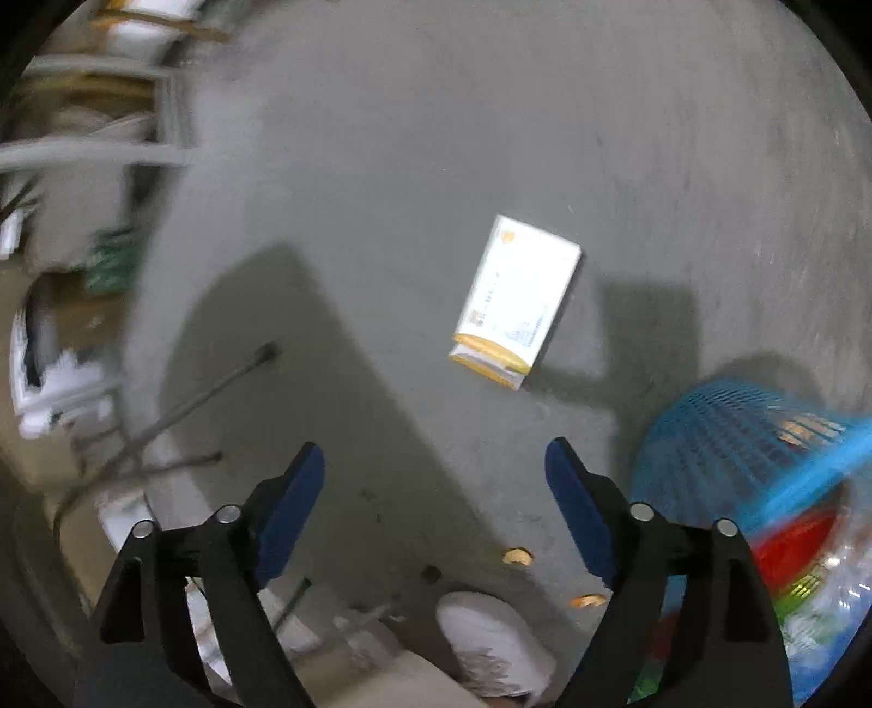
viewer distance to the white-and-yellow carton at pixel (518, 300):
0.276 meters
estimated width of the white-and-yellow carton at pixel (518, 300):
0.081 meters
